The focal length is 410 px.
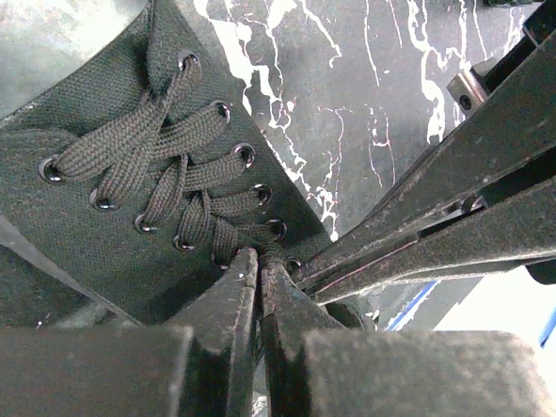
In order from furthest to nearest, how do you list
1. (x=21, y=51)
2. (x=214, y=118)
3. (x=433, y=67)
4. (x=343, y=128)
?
(x=433, y=67), (x=343, y=128), (x=214, y=118), (x=21, y=51)

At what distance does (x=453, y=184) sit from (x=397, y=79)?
0.586 ft

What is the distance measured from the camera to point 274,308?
9.2 centimetres

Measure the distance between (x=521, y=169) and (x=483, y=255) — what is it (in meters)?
0.022

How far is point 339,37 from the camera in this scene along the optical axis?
216mm

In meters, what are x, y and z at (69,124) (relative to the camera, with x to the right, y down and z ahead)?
(-0.056, -0.022, 0.106)

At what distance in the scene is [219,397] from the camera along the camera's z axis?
1.97 inches

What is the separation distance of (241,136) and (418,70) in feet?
0.612

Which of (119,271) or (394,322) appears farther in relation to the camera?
(394,322)

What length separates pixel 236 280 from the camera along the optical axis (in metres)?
0.111

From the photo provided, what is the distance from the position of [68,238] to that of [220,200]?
0.048 meters

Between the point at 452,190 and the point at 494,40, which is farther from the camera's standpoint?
the point at 494,40

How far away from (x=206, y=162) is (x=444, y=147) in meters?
0.068

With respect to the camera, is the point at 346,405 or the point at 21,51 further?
the point at 21,51

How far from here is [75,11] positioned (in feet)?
0.319

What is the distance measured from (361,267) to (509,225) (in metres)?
0.040

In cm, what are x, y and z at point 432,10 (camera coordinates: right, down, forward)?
(10.0, -12.8, 26.5)

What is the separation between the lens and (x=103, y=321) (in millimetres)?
168

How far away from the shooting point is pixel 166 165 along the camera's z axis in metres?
0.123

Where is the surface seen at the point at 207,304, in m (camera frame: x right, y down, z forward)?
(-0.016, 0.022, 0.093)

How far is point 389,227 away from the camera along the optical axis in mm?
109

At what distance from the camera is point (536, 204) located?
0.091 metres

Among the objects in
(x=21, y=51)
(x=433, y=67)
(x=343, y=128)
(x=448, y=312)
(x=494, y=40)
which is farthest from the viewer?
(x=448, y=312)
